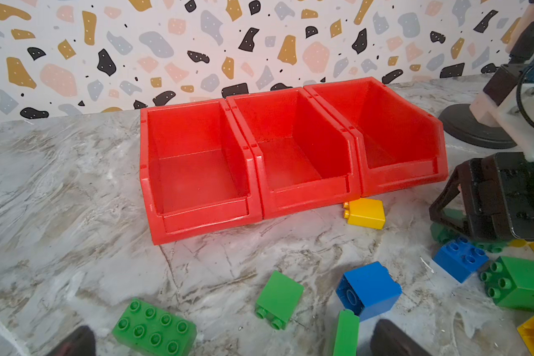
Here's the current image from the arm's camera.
Input: Suppose the green lego at (280,296) got nudged directly away from the green brick at (150,330). Would it move to the left or right in the image? Answer in JSON.
Output: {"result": "right"}
Input: If one sentence says the blue lego at (458,256) is not left of centre and another says the blue lego at (458,256) is not right of centre, which sentence is correct, the first or the second? Answer in JSON.
Output: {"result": "the first"}
Input: If rows were numbered upward starting from the bottom edge, which of the green brick at (150,330) or the blue lego at (458,256) would be in a higher-numbered row? Answer in JSON.
Output: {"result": "the blue lego"}
Input: With pixel x growing to the right, is the x of the blue lego at (458,256) minus the x of the green brick at (150,330) negative or positive? Answer in JSON.
Output: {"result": "positive"}
